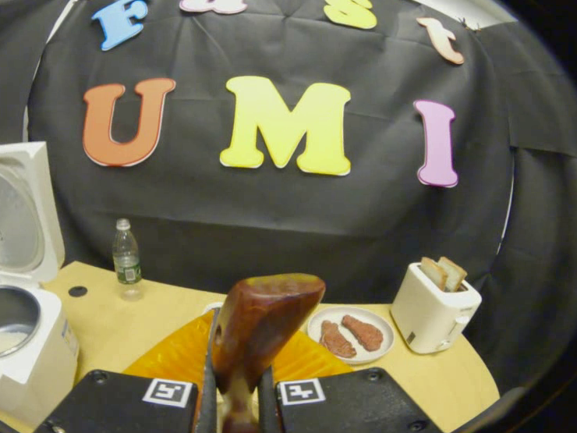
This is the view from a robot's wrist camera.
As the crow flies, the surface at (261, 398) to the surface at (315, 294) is 5.0 centimetres.
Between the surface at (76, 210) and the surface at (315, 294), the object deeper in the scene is the surface at (76, 210).
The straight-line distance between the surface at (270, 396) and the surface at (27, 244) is 35.3 centimetres.
